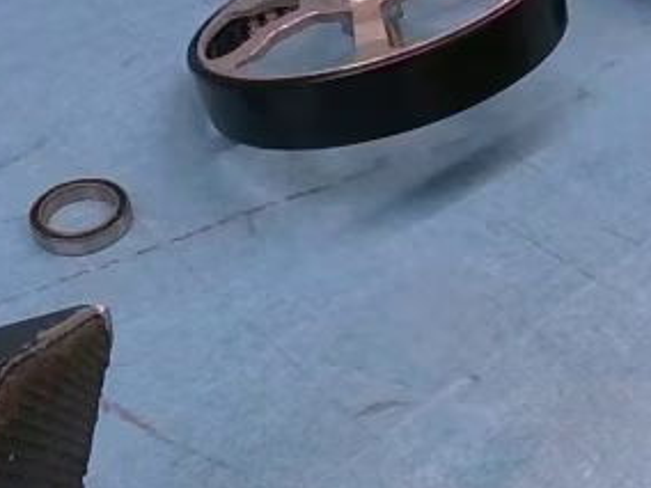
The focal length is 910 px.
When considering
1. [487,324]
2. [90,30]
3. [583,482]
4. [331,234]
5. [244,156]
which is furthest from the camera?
[90,30]

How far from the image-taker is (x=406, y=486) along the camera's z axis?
142 mm

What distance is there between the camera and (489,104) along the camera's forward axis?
0.216 m

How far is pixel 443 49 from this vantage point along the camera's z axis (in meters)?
0.173

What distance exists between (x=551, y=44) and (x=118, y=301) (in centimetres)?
10.2

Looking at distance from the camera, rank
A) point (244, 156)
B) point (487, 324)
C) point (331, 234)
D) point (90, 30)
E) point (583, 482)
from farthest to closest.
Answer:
point (90, 30) > point (244, 156) > point (331, 234) > point (487, 324) > point (583, 482)

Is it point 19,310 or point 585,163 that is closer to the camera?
point 19,310

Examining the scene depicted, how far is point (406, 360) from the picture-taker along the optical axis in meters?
0.161

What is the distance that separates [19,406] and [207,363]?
0.084m

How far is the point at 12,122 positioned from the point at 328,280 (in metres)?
0.096

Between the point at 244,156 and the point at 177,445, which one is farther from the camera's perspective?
the point at 244,156

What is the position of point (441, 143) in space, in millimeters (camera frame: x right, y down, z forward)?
(27, -23, 207)

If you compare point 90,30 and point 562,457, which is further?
point 90,30

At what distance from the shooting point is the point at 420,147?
20.7cm

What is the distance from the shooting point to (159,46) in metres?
0.244

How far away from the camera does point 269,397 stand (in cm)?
15.6

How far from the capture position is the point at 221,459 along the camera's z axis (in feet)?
0.482

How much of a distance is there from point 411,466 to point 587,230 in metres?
0.067

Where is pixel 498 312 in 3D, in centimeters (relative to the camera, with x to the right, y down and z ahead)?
(3.2, 1.3, 16.8)

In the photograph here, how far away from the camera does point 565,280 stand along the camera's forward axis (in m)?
0.173

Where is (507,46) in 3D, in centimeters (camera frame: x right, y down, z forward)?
(3.6, -3.9, 17.9)

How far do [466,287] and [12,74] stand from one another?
136 millimetres

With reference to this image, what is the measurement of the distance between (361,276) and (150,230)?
47mm
